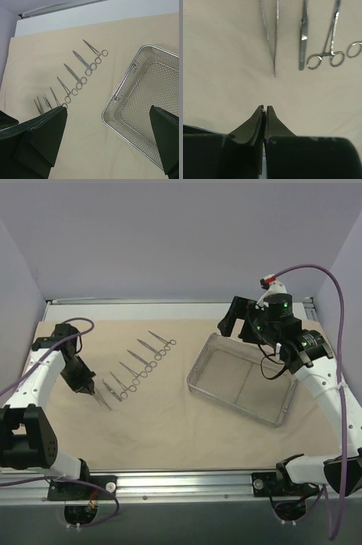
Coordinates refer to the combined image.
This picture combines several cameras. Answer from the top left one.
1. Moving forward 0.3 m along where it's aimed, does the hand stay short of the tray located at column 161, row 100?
no
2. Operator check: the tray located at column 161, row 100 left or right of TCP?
right
